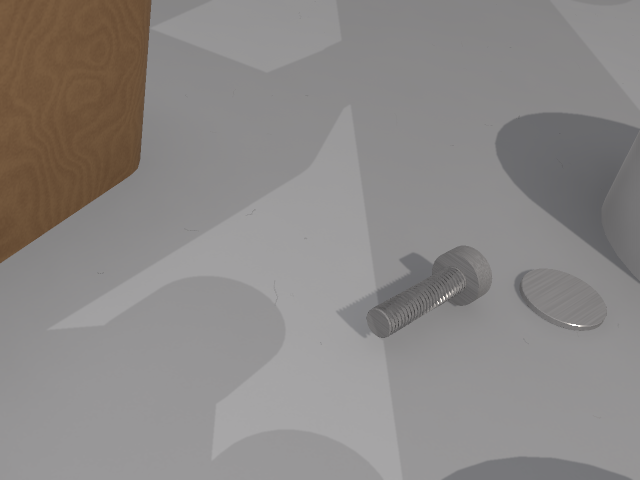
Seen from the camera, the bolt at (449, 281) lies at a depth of 19.6 cm.
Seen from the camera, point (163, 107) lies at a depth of 26.4 cm.
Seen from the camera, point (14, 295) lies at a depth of 17.5 cm.
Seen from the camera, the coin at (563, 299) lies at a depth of 21.5 cm.
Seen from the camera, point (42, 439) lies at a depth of 14.5 cm.
